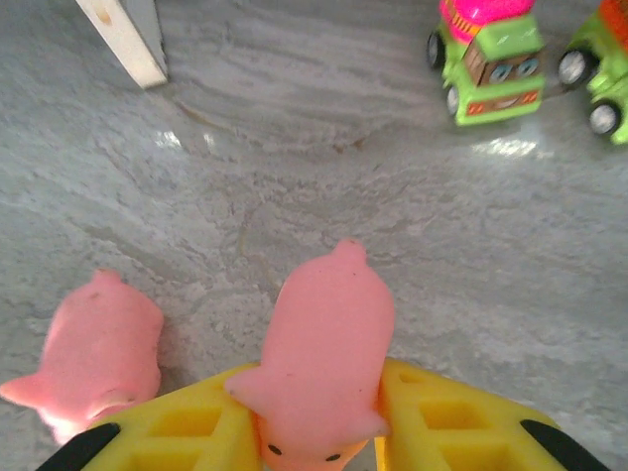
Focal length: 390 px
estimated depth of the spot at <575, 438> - 11.2 cm.
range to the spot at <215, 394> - 7.5 cm.
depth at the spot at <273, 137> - 14.8 cm.
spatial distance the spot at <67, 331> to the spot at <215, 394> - 5.7 cm.
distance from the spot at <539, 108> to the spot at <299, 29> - 10.1 cm.
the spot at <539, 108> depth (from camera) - 14.5 cm.
